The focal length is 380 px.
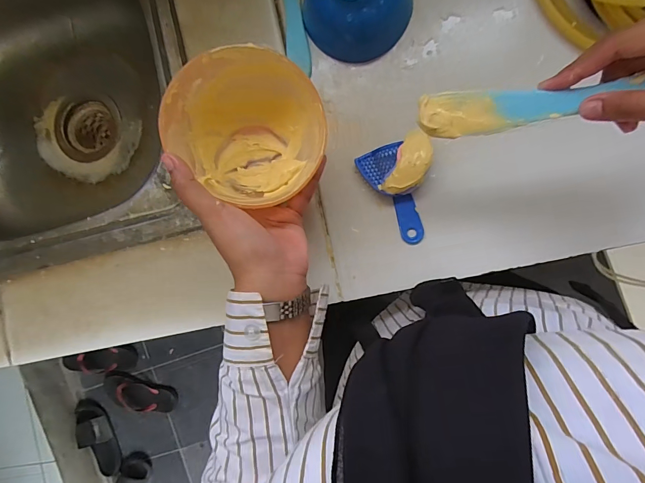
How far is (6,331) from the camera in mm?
439

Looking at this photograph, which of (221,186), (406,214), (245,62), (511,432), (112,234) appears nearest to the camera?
(511,432)

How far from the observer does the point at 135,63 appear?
1.819 ft

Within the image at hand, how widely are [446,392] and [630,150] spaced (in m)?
0.303

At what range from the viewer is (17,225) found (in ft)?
1.748

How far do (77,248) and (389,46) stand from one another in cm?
39.7

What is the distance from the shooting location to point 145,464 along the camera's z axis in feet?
4.141

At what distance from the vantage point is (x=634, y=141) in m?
0.327

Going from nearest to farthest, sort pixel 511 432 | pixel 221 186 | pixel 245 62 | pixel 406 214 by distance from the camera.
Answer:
1. pixel 511 432
2. pixel 245 62
3. pixel 221 186
4. pixel 406 214

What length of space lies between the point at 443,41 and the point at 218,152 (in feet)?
0.783

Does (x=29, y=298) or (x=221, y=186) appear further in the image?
(x=29, y=298)

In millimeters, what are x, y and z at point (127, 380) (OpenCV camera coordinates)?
(-644, 460, 1265)

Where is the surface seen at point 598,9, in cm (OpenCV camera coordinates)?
(23.5, -19.8, 32.6)

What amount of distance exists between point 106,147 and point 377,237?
42.4 cm

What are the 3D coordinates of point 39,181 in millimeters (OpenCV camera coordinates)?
(-405, -86, 548)

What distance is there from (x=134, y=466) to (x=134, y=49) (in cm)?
128.6

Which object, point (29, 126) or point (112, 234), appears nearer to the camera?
point (112, 234)

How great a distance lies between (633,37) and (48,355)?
0.593m

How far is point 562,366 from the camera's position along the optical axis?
17.6 cm

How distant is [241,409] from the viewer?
0.924 feet

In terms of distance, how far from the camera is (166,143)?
28.2 centimetres

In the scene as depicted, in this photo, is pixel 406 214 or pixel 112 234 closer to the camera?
pixel 406 214

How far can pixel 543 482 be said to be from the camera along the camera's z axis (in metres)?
0.135
